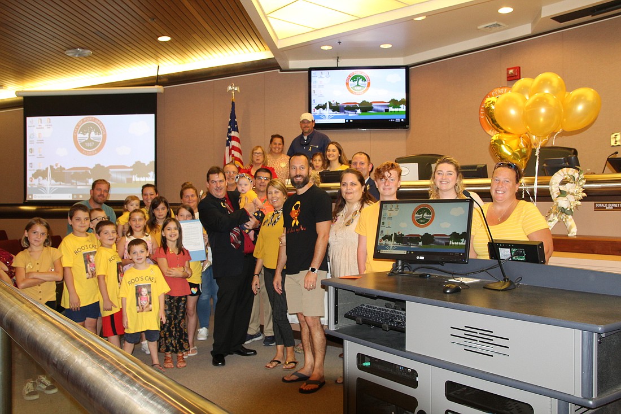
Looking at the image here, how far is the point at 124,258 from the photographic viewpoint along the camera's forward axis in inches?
172

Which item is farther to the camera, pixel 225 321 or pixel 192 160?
pixel 192 160

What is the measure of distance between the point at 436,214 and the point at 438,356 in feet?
2.43

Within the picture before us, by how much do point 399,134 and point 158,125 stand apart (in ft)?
14.5

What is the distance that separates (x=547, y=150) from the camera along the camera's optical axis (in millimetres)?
4742

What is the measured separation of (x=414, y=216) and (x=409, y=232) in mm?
87

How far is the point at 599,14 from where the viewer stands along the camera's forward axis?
5.82 metres

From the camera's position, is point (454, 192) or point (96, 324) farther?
point (96, 324)

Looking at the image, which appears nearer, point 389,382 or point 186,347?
point 389,382

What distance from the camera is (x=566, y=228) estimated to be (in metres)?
3.87

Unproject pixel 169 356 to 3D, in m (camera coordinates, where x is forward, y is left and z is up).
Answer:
(4.21, 1.16, -1.23)

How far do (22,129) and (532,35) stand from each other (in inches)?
373

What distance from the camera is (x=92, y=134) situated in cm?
904

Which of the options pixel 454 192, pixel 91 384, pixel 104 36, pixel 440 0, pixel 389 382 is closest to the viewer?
pixel 91 384

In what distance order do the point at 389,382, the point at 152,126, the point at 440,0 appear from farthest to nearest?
the point at 152,126 > the point at 440,0 > the point at 389,382

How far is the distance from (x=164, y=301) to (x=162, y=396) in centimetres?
383

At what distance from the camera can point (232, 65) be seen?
8.64 metres

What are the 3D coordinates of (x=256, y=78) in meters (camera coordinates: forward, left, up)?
(8.81, 0.94, 2.21)

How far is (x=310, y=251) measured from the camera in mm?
3684

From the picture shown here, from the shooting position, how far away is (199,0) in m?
5.97

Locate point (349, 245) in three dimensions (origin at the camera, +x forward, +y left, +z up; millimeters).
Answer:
(3756, -284, -286)

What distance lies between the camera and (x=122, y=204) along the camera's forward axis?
891 cm

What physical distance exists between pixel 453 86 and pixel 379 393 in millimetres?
6089
